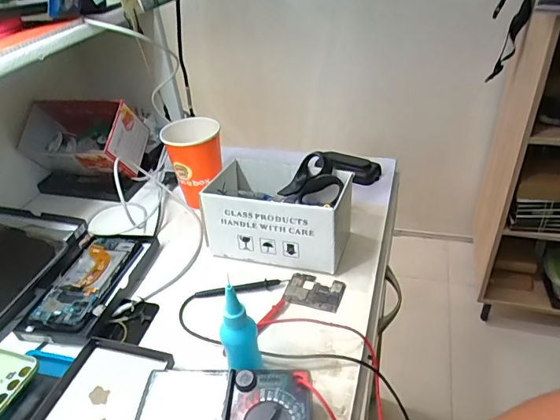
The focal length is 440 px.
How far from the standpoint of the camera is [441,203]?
1634 millimetres

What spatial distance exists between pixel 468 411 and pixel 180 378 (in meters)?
1.304

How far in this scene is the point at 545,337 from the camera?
4.327 ft

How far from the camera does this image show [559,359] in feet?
4.339

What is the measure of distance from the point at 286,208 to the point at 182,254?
19.2 centimetres

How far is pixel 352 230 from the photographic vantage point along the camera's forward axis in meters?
0.628

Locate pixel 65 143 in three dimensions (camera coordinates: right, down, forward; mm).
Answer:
(-381, -118, 782)

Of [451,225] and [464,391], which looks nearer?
[464,391]

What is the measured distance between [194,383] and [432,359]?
1.186 meters

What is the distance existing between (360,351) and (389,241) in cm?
23.4

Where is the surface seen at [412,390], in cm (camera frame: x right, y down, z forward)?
(42.5, 57.9, 141.2)

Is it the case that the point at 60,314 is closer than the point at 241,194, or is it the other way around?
the point at 60,314

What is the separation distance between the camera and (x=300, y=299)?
20.65 inches

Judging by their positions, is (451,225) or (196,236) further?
(451,225)

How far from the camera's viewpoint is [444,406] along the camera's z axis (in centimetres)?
140.6

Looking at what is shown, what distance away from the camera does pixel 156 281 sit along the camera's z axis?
0.575 meters

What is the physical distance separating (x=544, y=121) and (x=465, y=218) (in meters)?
0.723

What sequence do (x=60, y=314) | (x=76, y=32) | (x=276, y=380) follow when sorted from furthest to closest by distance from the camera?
(x=76, y=32)
(x=60, y=314)
(x=276, y=380)

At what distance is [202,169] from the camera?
65.7cm

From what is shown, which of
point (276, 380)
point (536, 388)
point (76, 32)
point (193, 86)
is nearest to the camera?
point (276, 380)

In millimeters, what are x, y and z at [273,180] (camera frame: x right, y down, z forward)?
(-10, -42, 629)

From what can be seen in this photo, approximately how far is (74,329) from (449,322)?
1.167m

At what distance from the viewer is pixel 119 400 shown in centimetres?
42.5
